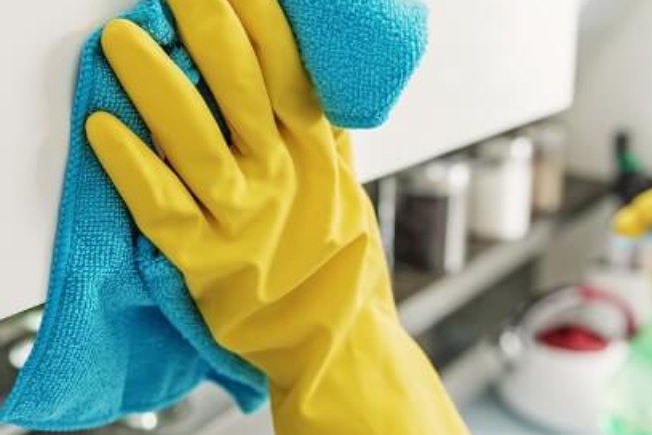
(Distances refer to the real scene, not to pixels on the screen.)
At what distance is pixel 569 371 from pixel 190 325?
0.92m

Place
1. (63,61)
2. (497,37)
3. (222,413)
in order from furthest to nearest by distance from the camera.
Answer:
(222,413)
(497,37)
(63,61)

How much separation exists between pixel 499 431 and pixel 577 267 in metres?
0.38

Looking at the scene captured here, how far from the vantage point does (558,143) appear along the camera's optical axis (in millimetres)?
1317

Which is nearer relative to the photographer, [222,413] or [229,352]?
[229,352]

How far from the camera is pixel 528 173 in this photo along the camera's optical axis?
1.22 meters

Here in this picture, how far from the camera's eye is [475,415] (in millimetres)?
1302

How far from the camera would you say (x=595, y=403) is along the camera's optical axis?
1205 millimetres

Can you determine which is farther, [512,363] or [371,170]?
[512,363]

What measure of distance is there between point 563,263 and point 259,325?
46.8 inches

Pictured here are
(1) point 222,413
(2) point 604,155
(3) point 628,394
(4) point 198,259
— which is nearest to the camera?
(4) point 198,259

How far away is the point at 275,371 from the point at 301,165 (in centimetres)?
12

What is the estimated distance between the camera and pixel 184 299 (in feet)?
1.24

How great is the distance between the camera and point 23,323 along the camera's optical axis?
2.48 feet

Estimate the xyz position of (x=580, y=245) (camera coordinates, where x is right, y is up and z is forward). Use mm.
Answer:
(454, -47, 1475)

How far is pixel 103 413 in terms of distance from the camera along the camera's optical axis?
41 centimetres

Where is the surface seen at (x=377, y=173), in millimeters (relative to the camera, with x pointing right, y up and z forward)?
(30, 27, 466)

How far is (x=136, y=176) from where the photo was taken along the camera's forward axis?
1.02 ft

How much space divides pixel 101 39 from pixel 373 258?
8.8 inches

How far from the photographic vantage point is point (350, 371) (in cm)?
43

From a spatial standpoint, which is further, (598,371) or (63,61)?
(598,371)

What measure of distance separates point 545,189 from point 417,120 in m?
0.90

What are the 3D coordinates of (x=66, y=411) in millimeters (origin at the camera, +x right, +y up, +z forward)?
(-127, -95, 369)
